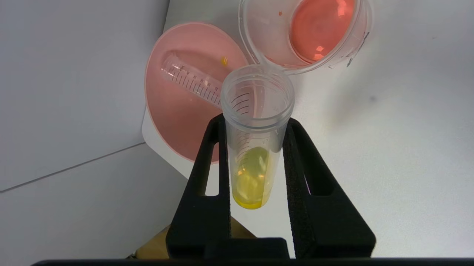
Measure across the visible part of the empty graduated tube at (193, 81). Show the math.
Real span ~ 2.7 cm
Edges: (188, 91), (200, 70)
Span in the image = sqrt((200 - 188)**2 + (91 - 70)**2) = 24 px
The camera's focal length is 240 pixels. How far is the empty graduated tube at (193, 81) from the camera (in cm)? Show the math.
Depth = focal length * real span / span in the image = 240 * 2.7 / 24 = 27.0 cm
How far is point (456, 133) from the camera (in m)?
0.207
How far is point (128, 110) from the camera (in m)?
0.381
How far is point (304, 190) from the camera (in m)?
0.081
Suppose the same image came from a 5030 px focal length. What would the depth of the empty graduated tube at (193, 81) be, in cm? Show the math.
Depth = focal length * real span / span in the image = 5030 * 2.7 / 24 = 565.9 cm
